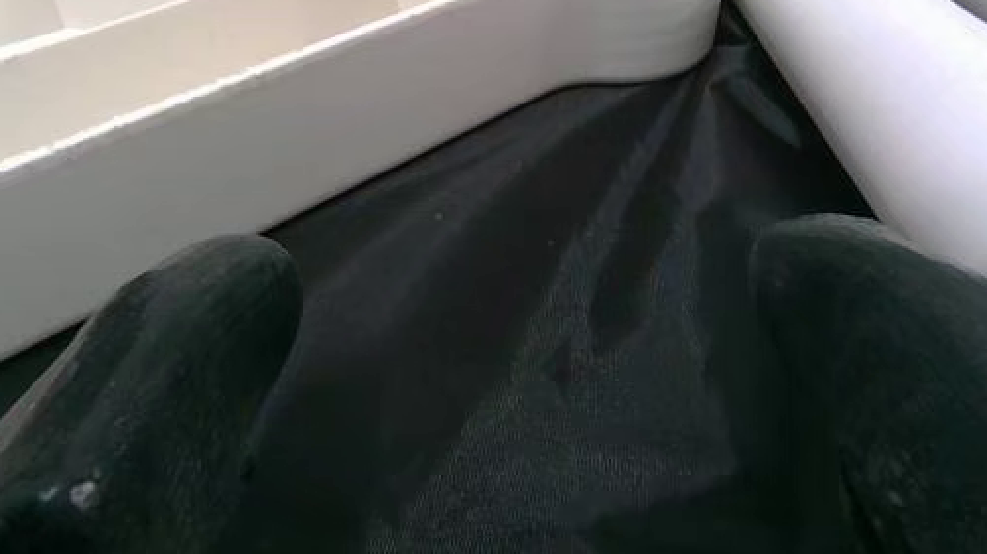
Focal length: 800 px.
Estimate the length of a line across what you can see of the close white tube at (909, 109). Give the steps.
Physical size ≈ 3.3 cm
Edge pixels: (858, 185), (972, 16)
Size in the image = √((972 − 858)² + (185 − 16)²) = 204 px
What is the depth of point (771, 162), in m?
0.16
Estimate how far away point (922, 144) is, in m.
0.11
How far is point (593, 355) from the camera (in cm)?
11.9
